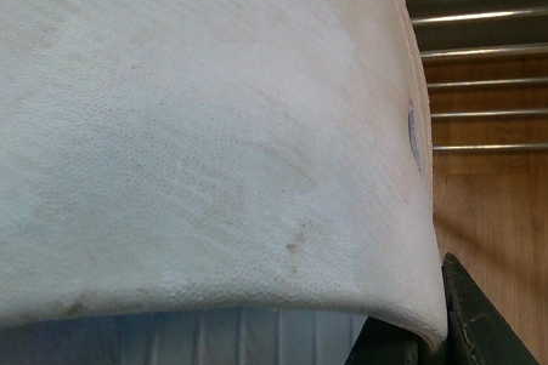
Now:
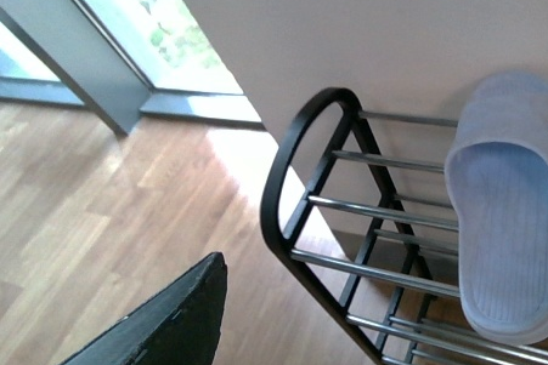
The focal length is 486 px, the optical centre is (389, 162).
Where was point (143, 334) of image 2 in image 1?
on the gripper
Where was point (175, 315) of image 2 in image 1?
on the gripper
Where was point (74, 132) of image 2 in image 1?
out of view
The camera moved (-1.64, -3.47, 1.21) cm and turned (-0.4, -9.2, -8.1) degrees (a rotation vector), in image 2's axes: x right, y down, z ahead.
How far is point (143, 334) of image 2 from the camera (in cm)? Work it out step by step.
In image 1: it moves with the camera, so can't triangulate
Depth by eye: about 7.2 cm
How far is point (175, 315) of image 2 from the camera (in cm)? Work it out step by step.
In image 1: it moves with the camera, so can't triangulate
Depth by eye: about 7.7 cm
